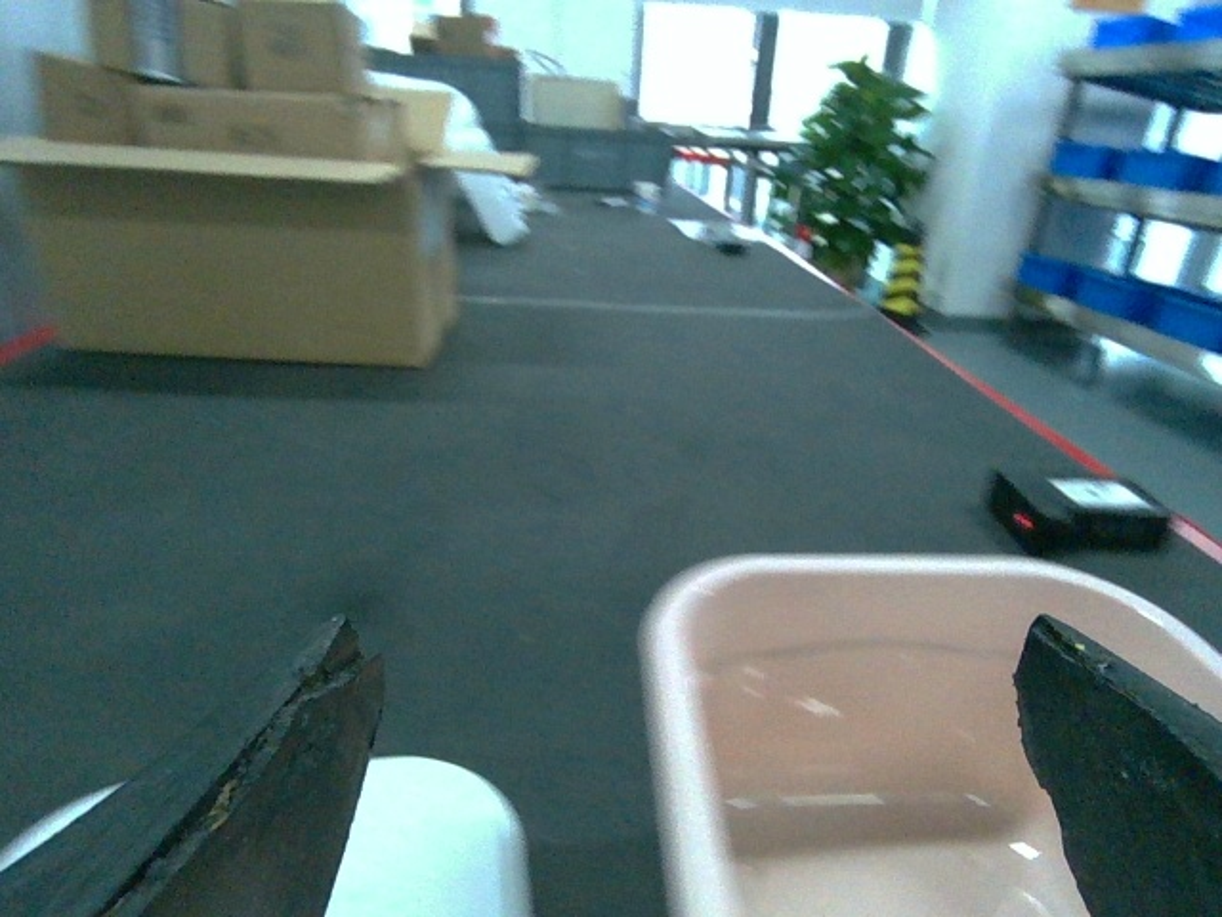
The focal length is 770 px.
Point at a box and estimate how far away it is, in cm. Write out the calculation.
Position in the image: (298, 42)
Opposite edges: (243, 47), (361, 47)
Apparent size = 361 - 243 = 118 px
Actual size ~ 13.3 cm
Depth = focal length * actual size / apparent size = 770 * 13.3 / 118 = 86.8 cm
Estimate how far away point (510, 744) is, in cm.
44.8
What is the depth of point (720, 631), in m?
0.346
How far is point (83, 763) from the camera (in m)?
0.418
